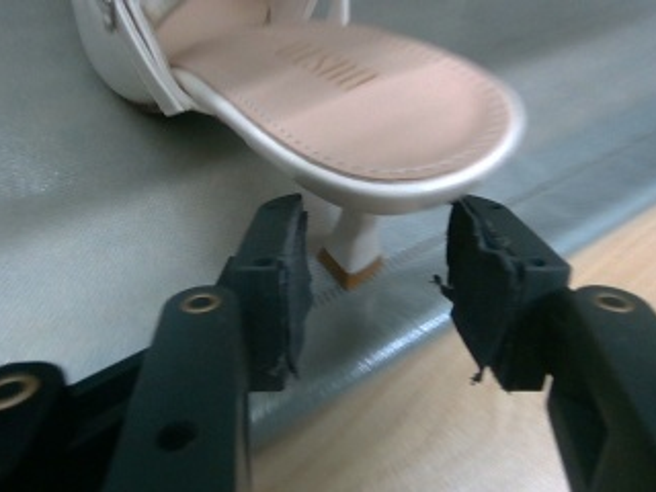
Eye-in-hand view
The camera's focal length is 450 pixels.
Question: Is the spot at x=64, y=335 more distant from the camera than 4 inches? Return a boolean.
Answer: True

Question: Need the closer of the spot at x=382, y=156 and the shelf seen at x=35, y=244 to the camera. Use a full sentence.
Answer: In the comparison between the spot at x=382, y=156 and the shelf seen at x=35, y=244, the closer to the camera is the spot at x=382, y=156.

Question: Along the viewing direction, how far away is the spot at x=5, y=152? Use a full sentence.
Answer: In this image, the depth of the spot at x=5, y=152 is roughly 157 millimetres.

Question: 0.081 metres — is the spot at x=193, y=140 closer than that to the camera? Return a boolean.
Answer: False

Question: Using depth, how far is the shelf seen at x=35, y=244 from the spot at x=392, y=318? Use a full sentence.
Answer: The spot at x=392, y=318 lies at a distance from the shelf seen at x=35, y=244 of about 114 millimetres.

